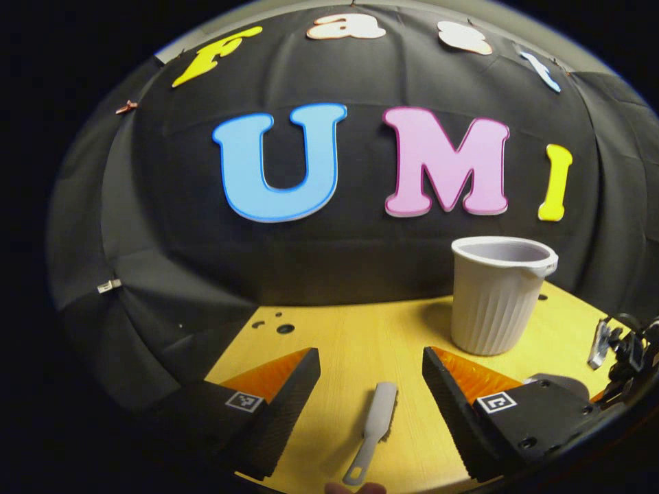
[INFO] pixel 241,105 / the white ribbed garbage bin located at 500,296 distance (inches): 29.1
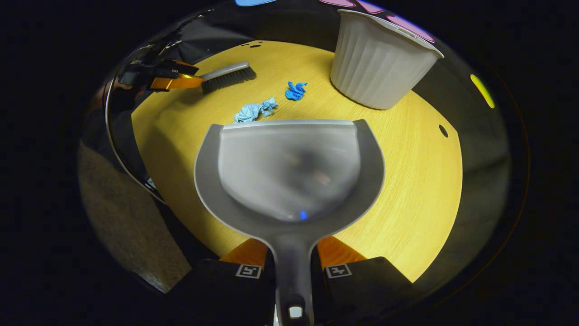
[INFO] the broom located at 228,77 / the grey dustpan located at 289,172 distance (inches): 13.2
